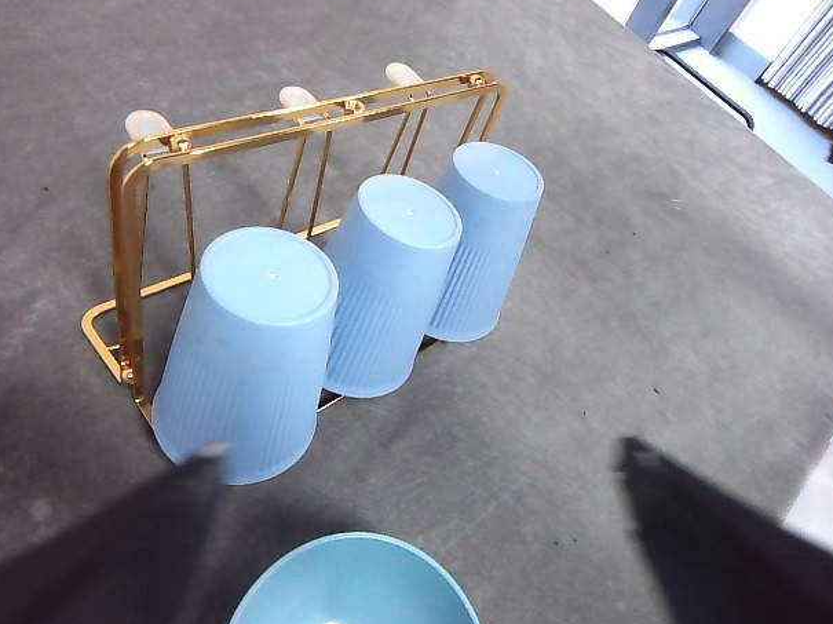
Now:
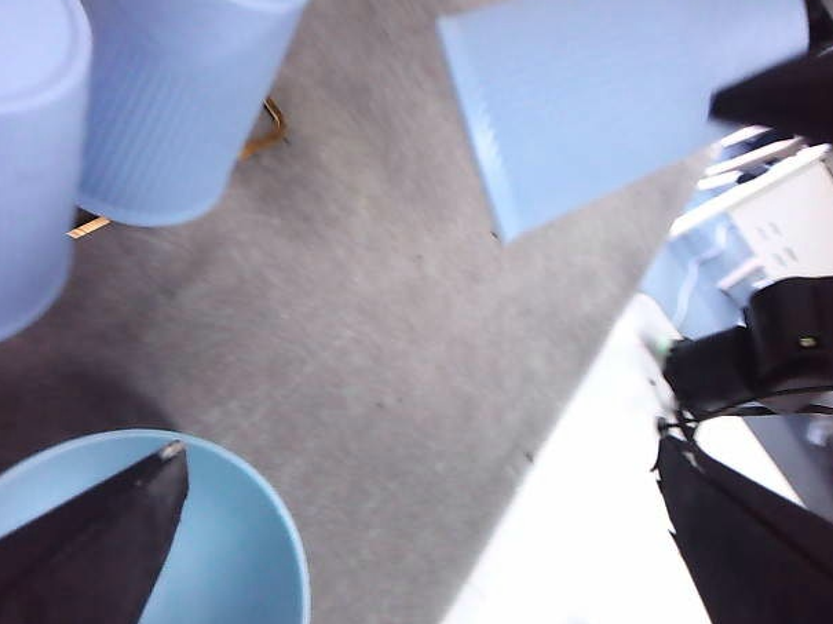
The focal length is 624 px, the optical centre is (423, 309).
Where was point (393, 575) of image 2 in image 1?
out of view
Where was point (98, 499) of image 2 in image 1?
on the gripper
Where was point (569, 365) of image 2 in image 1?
hidden
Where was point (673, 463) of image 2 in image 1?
on the gripper
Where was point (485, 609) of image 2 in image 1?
out of view
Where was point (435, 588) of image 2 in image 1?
out of view
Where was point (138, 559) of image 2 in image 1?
on the gripper
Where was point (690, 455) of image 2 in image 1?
on the gripper
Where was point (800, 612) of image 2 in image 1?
on the gripper
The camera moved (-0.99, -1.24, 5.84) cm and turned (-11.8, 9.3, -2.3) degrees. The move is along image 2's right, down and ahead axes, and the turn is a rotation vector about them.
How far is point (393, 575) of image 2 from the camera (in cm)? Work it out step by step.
In image 1: out of view, so can't triangulate
Depth by eye ~ 31.5 cm
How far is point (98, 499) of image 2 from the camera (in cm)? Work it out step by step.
In image 1: it moves with the camera, so can't triangulate
Depth by eye ~ 9.8 cm
